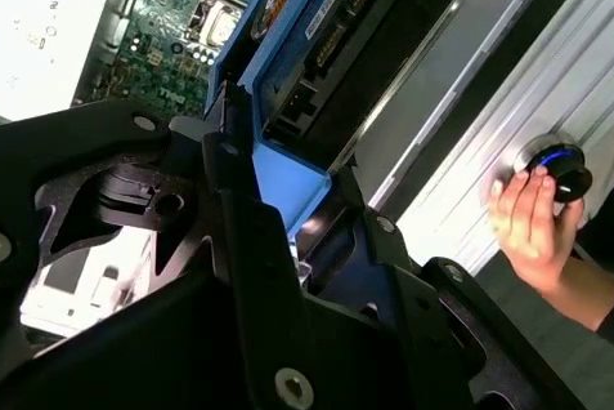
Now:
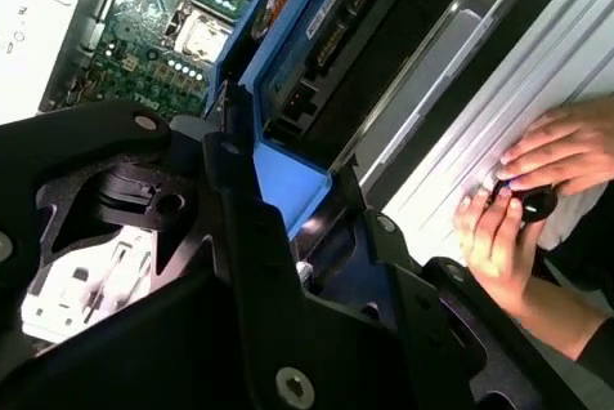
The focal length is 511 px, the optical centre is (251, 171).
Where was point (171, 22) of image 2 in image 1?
[195, 14]
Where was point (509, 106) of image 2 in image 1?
[538, 85]
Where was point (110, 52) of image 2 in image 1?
[134, 47]
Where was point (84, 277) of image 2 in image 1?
[114, 276]
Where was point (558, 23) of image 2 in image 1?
out of view
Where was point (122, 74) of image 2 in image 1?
[148, 68]
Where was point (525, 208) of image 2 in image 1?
[559, 187]
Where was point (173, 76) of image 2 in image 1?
[198, 69]
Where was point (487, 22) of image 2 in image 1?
out of view
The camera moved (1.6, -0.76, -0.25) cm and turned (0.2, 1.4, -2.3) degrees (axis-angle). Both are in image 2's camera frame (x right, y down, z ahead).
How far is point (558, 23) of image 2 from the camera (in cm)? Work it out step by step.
In image 1: out of view, so can't triangulate
Depth by eye ≈ 49.7 cm
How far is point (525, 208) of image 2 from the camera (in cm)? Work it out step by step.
In image 1: (559, 187)
Lens distortion: small
With the camera's turn undone = (559, 187) rotated by (-0.2, -1.4, 2.3) degrees = (541, 200)
Parallax in x = 541 − 525 = 16 px
Pixels from centre = 541 − 251 = 290 px
Depth = (focal length × move right − pixels from centre × move ahead) / parallax = (511 × 1.6 − 290 × (-0.25)) / 16 = (817.6 − (-72.5)) / 16 = 890.1 / 16 = 55.6 cm
